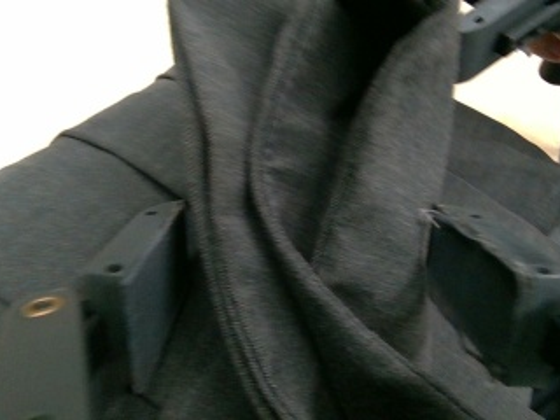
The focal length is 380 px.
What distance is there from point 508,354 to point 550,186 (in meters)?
0.19

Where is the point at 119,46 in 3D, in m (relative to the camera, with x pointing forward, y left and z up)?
(0.214, 0.091, 0.093)

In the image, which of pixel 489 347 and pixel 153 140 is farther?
pixel 153 140

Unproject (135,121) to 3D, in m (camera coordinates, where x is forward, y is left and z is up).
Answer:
(0.129, 0.049, 0.030)

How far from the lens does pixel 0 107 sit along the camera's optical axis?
0.552 ft

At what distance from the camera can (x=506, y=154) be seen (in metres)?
0.22

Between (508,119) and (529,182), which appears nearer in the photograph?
(529,182)

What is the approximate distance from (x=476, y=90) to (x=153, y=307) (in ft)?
1.04

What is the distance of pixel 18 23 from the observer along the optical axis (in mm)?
197

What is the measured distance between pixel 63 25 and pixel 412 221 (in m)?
0.22

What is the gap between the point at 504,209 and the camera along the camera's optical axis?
0.19 metres

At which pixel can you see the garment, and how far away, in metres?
[308, 175], 0.097 metres

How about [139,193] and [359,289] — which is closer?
[359,289]

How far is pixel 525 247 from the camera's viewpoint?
73mm

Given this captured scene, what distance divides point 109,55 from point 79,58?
16 mm

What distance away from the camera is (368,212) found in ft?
0.28

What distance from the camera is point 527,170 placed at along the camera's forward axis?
21.6 cm

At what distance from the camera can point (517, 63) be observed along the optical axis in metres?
0.36
